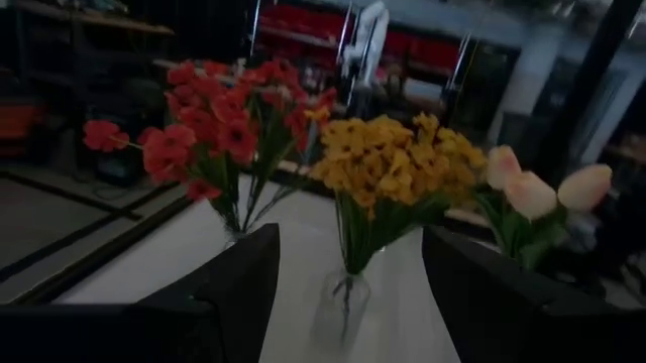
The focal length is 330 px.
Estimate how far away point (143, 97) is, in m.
2.639
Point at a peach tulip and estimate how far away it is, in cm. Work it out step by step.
Position in the image: (583, 187)
Edge pixels: (575, 172), (599, 202)
Apparent size = √((599 − 575)² + (202 − 172)²) = 38 px
Actual size ≈ 3.2 cm
Distance from the camera = focal length × actual size ÷ apparent size = 330 × 3.2 ÷ 38 = 27.8 cm
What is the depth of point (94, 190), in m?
2.147
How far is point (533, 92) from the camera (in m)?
3.463
